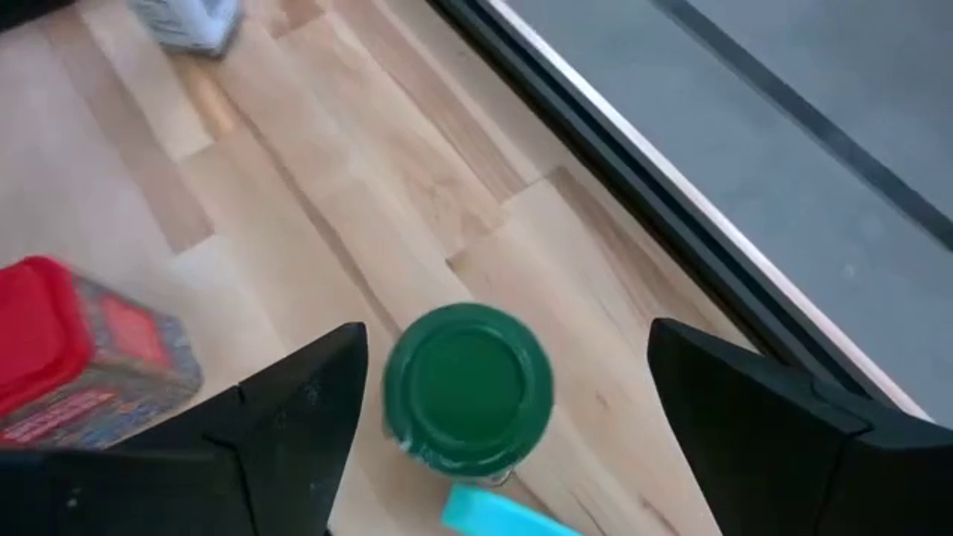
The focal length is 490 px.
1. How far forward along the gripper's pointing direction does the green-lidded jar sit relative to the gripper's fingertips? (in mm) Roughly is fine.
9 mm
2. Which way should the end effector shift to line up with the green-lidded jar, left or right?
left
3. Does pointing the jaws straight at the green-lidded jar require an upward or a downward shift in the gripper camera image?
down
